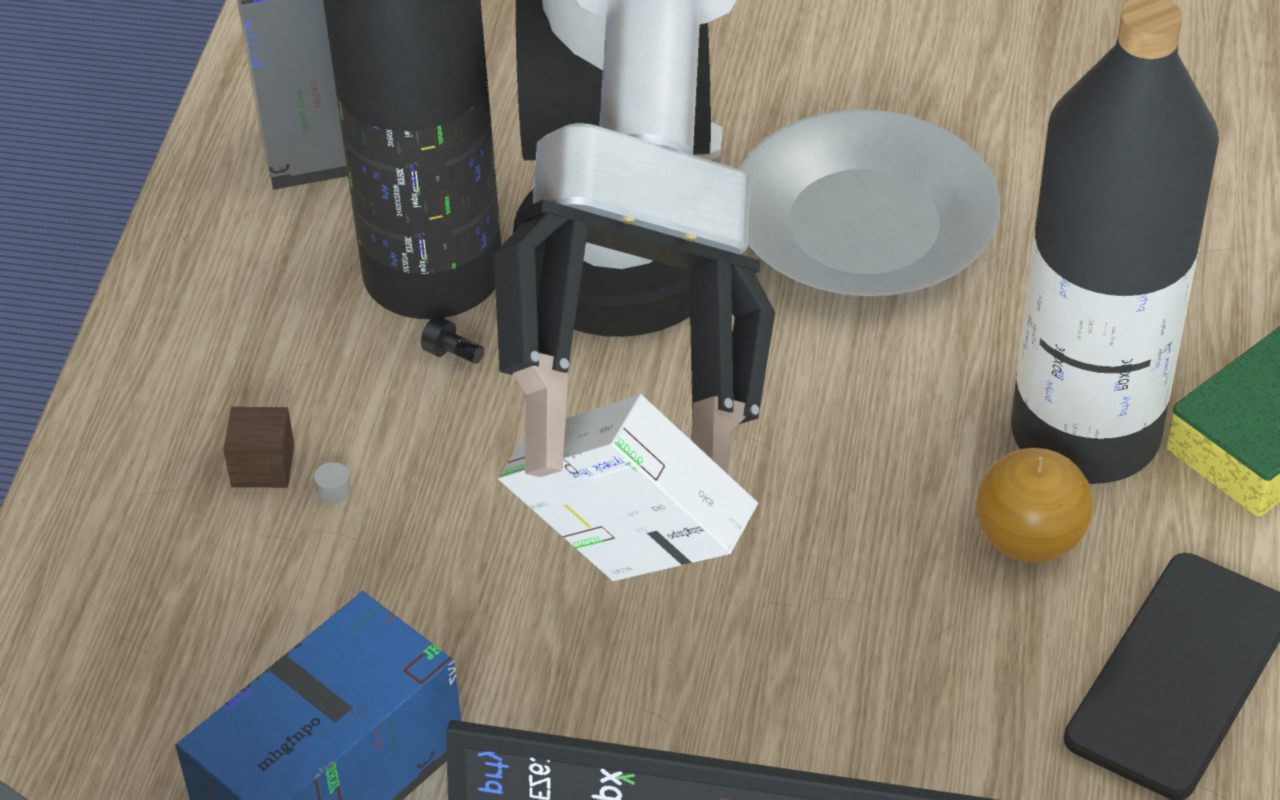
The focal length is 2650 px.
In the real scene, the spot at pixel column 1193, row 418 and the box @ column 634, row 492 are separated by 0.49 m, point to point.
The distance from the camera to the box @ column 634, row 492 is 1.13 m.
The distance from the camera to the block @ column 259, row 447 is 1.51 m.
